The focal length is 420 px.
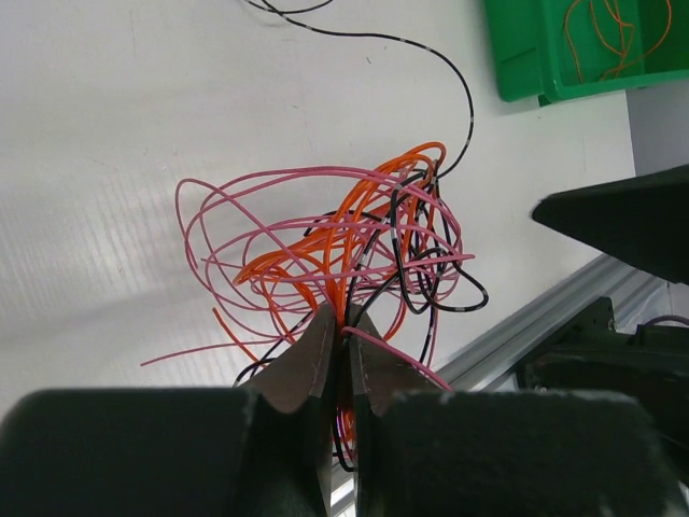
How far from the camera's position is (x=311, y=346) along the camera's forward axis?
102mm

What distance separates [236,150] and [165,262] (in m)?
0.081

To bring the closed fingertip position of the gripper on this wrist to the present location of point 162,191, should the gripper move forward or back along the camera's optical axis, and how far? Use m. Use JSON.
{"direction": "forward", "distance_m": 0.087}

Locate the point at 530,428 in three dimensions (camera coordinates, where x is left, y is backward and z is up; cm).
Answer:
(-1.5, -3.0, -1.2)

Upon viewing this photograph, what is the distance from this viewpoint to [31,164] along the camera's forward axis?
0.204 m

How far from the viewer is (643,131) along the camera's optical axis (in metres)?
0.621

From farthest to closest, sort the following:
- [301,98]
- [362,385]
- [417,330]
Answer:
1. [417,330]
2. [301,98]
3. [362,385]

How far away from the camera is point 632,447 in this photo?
0.096ft

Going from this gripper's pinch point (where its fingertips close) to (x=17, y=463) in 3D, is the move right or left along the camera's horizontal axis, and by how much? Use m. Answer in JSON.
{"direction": "left", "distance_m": 0.021}

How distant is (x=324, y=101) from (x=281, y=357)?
24.0cm

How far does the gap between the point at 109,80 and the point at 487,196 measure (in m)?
0.315

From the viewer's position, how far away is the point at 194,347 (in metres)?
0.248

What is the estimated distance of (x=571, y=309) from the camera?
1.583 feet

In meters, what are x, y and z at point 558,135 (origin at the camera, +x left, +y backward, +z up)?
(-0.255, -0.462, 0.149)

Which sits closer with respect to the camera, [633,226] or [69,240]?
[633,226]

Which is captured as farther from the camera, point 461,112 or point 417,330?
point 461,112

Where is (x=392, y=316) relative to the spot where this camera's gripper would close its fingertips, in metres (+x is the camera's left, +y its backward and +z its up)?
(-0.049, -0.180, -0.021)

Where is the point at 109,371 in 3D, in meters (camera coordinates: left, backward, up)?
(0.118, -0.224, -0.055)

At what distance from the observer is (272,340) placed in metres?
0.275

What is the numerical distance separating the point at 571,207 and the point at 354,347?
0.126m

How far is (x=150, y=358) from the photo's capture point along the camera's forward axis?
0.771ft

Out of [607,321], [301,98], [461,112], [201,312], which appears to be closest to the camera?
[201,312]

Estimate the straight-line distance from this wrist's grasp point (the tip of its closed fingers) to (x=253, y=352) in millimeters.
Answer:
133

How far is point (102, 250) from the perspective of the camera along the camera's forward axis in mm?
221

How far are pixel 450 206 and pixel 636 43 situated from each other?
466 mm

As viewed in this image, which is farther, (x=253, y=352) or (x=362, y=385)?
(x=253, y=352)
